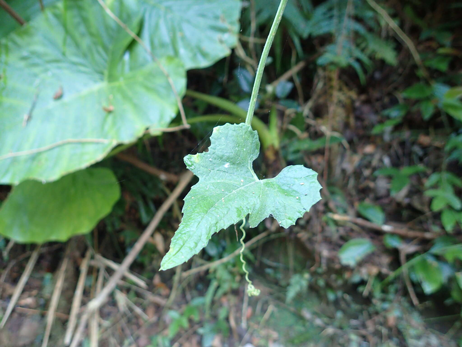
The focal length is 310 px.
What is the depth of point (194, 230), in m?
0.205
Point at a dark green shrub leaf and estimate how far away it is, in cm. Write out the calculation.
Position in the image: (237, 192)
Edges: (160, 264), (302, 166)
Span in pixels = √((302 - 160)² + (264 - 166)²) = 173 px
True span ≈ 13.0 cm
Distance = focal length · true span / span in pixels = 310 · 13.0 / 173 = 23.3 cm
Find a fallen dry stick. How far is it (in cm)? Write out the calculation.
Position in the image: (385, 227)
Edges: (327, 215), (440, 235)
Span in pixels = √((440 - 327)² + (235 - 215)²) = 115 px
True span ≈ 29.6 cm
Distance = focal length · true span / span in pixels = 310 · 29.6 / 115 = 79.8 cm
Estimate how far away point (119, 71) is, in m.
0.707
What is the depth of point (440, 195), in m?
0.713
